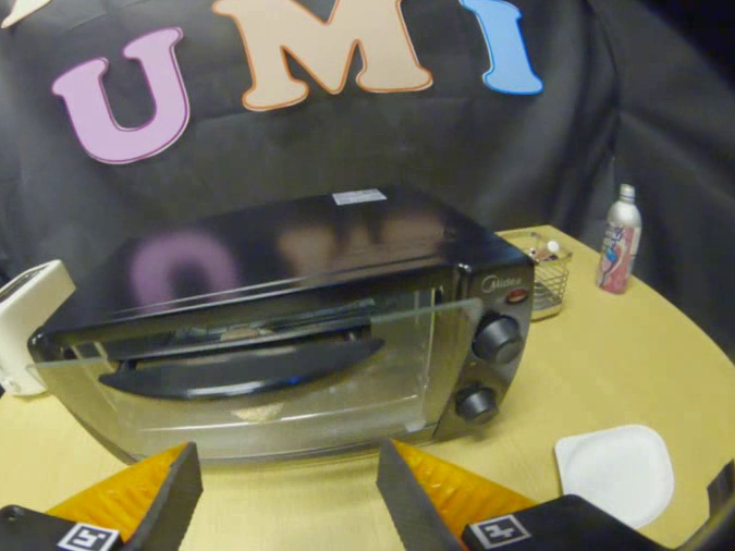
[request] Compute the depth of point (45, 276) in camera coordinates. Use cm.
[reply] It's 41.0 cm away.
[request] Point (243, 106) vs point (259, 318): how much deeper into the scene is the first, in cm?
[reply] By about 37.0 cm.
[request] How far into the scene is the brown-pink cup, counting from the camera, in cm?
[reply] I can't see the brown-pink cup here.
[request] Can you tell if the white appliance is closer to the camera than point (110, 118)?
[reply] Yes
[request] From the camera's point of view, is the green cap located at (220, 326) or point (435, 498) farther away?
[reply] I don't see a green cap.
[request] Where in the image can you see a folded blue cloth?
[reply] I don't see any folded blue cloth in this image.
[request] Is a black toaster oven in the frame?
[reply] Yes
